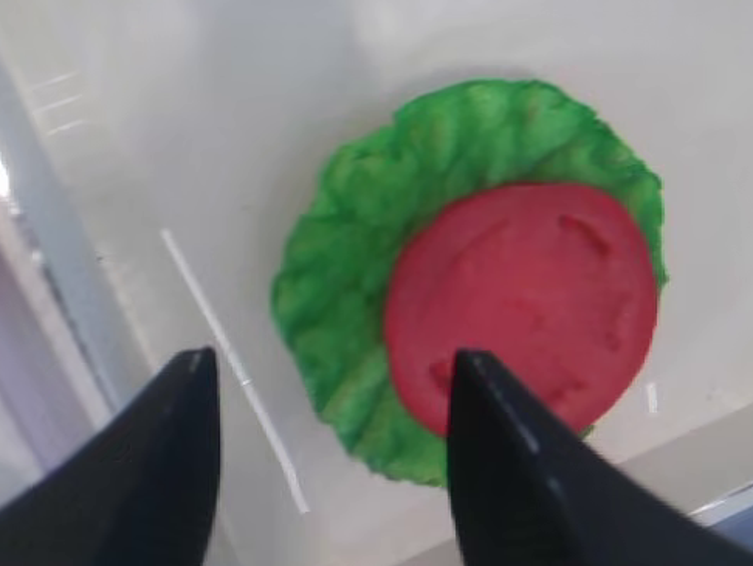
From the fingertips, how far forward (along the gripper axis) is the slice at (x=532, y=273)? Round it.
9cm.
Need to know: does aligning with the slice at (x=532, y=273) require a leftward move of the jaws? Yes or no?
No.
